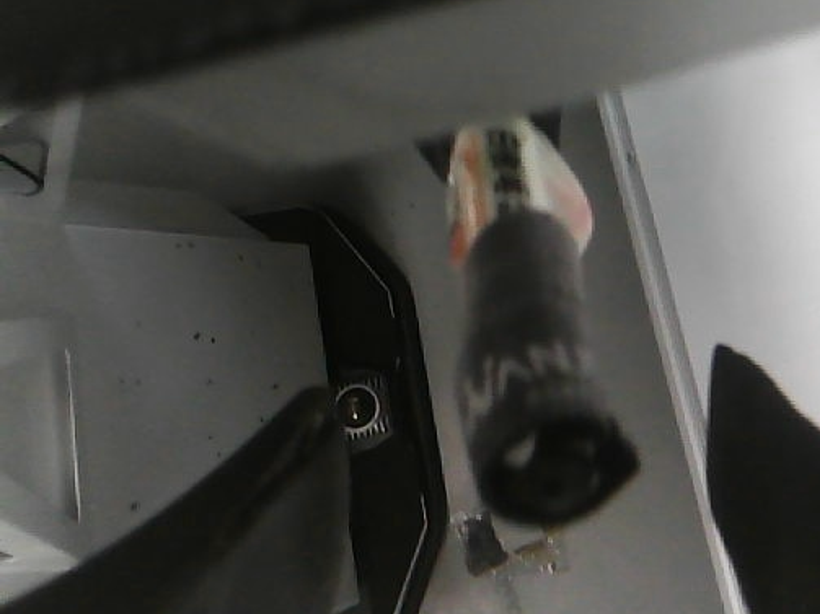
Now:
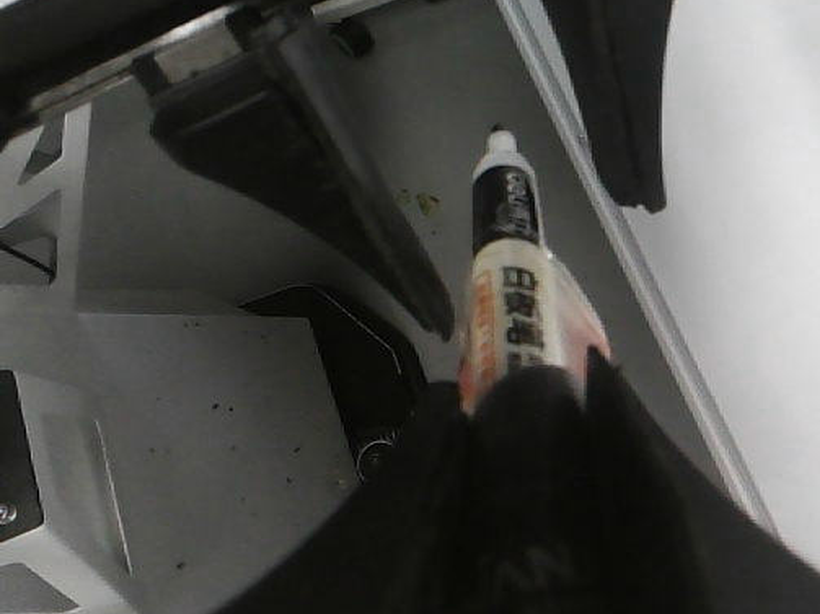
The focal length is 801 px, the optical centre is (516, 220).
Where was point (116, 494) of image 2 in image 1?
[77, 427]
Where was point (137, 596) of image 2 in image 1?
[83, 542]
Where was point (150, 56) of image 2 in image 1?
moved
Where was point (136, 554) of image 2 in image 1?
[89, 493]
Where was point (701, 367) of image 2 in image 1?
hidden
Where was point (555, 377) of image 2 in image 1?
on the gripper
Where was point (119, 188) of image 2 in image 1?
hidden
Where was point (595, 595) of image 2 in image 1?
on the gripper
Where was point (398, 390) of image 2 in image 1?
[388, 332]
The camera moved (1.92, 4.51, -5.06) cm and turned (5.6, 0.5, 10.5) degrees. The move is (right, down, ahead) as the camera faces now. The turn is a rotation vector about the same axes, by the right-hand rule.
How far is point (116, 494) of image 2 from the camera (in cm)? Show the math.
In image 1: (77, 427)
Lens distortion: small
Without the rotation = (77, 427) rotated by (-5.6, -0.5, -10.5) degrees = (106, 595)
Parallax in y = 595 - 494 = 101 px
Pixels from centre = 595 - 220 = 375 px
Depth = (focal length * move down - pixels from centre * move ahead) / parallax = (801 * 4.51 - 375 * (-5.06)) / 101 = (3612.51 - (-1897.5)) / 101 = 5510.01 / 101 = 54.6 cm
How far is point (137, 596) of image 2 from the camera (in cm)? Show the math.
In image 1: (83, 542)
Lens distortion: small
Without the rotation = (83, 542) rotated by (-5.6, -0.5, -10.5) degrees = (129, 718)
Parallax in y = 718 - 596 = 122 px
Pixels from centre = 718 - 220 = 498 px
Depth = (focal length * move down - pixels from centre * move ahead) / parallax = (801 * 4.51 - 498 * (-5.06)) / 122 = (3612.51 - (-2519.88)) / 122 = 6132.39 / 122 = 50.3 cm
